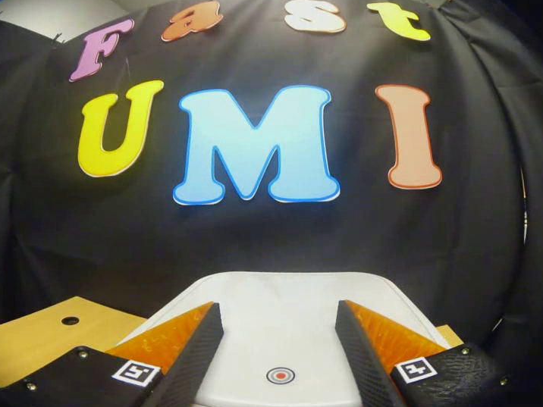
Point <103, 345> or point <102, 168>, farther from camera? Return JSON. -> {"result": "point <102, 168>"}
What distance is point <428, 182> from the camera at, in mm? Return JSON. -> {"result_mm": 466}
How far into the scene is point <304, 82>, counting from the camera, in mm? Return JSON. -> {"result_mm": 479}
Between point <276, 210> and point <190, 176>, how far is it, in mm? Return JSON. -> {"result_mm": 195}
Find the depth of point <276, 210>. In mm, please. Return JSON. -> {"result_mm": 478}
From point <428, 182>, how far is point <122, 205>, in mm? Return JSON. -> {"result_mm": 726}
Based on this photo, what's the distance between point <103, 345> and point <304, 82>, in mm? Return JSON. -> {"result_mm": 807}
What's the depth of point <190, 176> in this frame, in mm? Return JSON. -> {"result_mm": 483}
